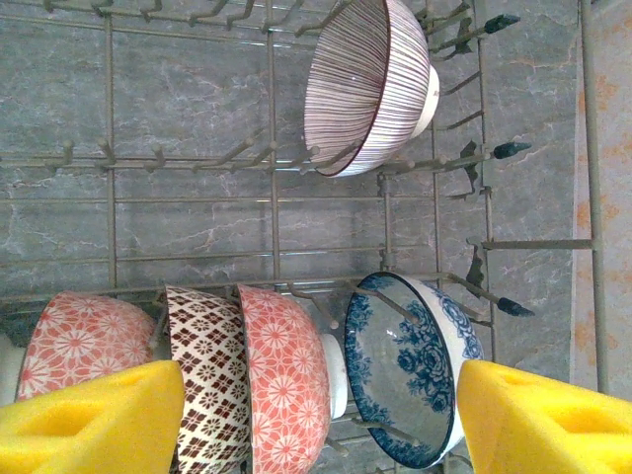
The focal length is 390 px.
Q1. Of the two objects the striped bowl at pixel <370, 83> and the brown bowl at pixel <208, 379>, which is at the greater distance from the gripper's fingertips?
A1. striped bowl

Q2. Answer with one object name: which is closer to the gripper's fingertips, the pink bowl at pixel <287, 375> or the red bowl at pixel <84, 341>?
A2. pink bowl

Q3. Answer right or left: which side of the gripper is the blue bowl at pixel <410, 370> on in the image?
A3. right

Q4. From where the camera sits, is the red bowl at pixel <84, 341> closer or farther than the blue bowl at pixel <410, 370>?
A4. closer

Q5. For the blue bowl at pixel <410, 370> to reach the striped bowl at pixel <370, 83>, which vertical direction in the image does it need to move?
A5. up

